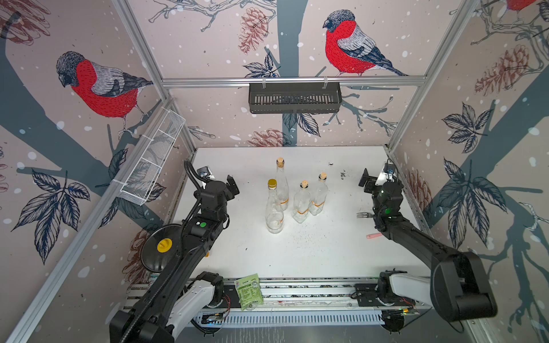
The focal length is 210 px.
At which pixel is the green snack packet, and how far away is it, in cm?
(249, 290), 74.8 cm
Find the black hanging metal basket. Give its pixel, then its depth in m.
(264, 98), 0.952 m
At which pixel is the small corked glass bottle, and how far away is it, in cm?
(300, 211), 85.0 cm
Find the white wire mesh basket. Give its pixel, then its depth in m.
(135, 190), 0.728 m
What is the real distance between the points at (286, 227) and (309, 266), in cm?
18.2
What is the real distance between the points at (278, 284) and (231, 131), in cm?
81.9
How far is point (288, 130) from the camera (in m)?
1.198
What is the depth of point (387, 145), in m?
1.258
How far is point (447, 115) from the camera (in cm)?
80.9
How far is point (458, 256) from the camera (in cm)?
45.8
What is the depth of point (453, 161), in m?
0.789
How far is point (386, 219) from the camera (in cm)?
66.5
